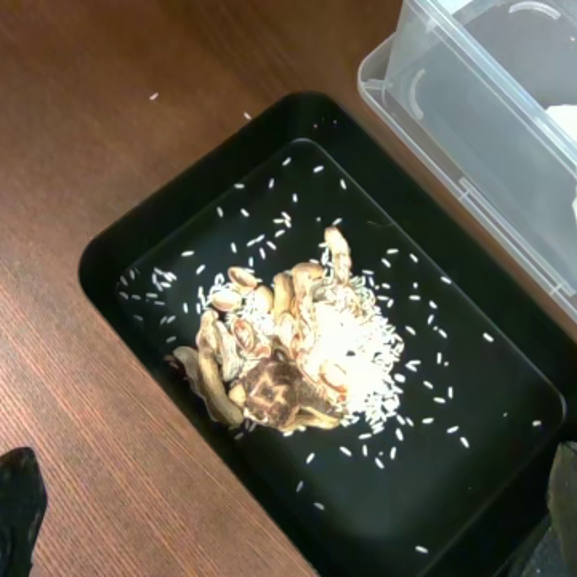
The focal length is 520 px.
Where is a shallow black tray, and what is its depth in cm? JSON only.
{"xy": [454, 497], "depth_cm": 30.5}
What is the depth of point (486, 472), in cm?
30.9
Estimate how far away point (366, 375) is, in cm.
31.6
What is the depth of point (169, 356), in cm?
31.3
